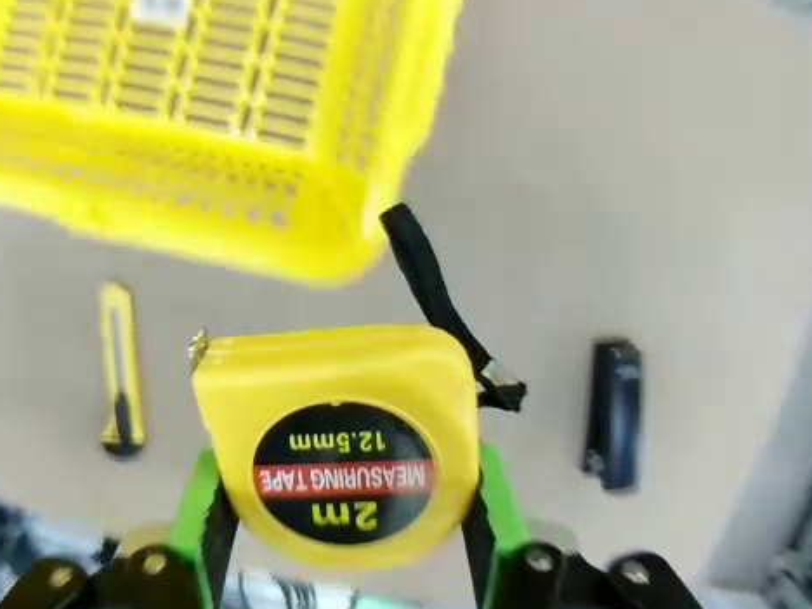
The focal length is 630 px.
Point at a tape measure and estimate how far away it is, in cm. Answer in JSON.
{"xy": [346, 427], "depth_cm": 11.5}
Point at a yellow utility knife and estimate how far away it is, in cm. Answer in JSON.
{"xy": [122, 436], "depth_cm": 46.9}
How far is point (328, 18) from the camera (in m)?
0.379
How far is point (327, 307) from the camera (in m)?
0.441
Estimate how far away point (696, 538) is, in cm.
48.4
